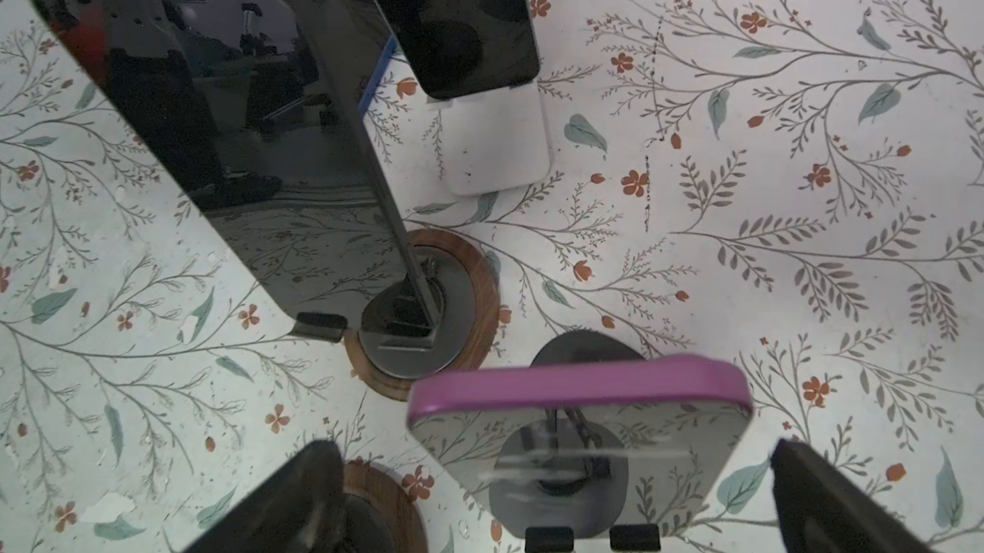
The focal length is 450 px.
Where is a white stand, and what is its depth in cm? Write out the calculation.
Location: (494, 123)
Opposite edges: (443, 150), (546, 131)
Size in the image = sqrt((546 - 443)**2 + (150 - 131)**2) = 105 px
Physical size ~ 6.8 cm
Depth = focal length * physical size / size in the image = 450 * 6.8 / 105 = 29.1 cm
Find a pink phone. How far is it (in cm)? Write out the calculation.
Location: (593, 447)
Opposite edges: (443, 465), (736, 443)
Size in the image = sqrt((736 - 443)**2 + (465 - 443)**2) = 294 px
Physical size ~ 6.8 cm
Depth = focal length * physical size / size in the image = 450 * 6.8 / 294 = 10.4 cm
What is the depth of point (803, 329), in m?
0.245
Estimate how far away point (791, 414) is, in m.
0.234
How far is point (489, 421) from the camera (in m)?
0.090
